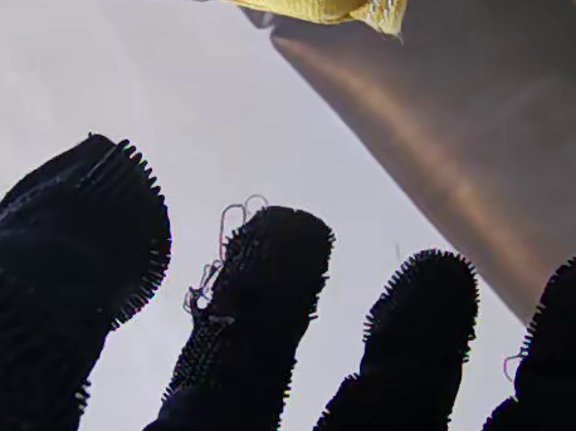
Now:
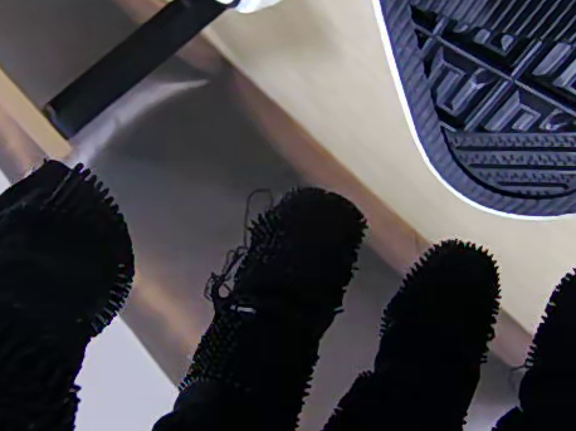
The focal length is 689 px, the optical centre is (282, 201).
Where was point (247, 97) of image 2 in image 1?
out of view
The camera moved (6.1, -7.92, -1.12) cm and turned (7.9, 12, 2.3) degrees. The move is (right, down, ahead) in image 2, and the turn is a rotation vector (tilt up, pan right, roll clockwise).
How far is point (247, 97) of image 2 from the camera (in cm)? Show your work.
Same point in image 1: out of view, so can't triangulate
Estimated depth: about 60.8 cm
